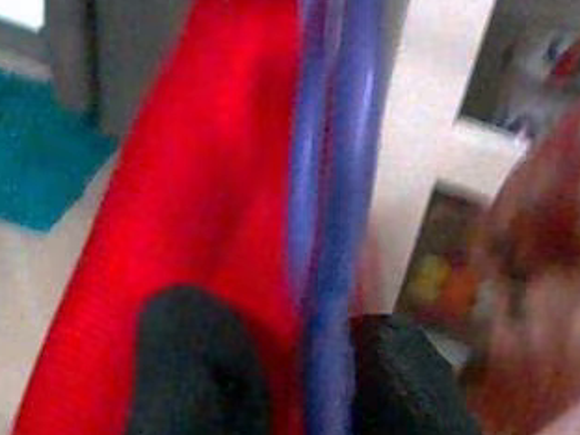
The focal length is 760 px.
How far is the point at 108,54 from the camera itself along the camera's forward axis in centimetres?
98.2

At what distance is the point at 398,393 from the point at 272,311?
0.03 m

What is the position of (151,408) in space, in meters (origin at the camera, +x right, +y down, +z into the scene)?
(-0.013, 0.017, 0.066)

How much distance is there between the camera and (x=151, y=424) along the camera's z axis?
0.06 metres

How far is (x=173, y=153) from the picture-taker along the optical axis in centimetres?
11.7

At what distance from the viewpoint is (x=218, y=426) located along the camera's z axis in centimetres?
6.4

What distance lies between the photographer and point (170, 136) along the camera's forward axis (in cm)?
12.0

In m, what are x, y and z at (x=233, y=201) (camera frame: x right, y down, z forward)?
(-0.009, -0.002, 0.117)

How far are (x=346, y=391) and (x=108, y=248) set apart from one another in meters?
0.05

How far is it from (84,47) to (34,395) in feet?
3.16

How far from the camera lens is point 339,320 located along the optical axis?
0.264ft

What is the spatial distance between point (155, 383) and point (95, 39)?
97.2cm

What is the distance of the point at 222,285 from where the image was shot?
106mm

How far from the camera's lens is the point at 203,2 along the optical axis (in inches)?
5.50

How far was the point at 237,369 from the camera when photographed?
2.83 inches

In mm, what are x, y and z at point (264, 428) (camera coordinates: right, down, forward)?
(-2, 20, 68)
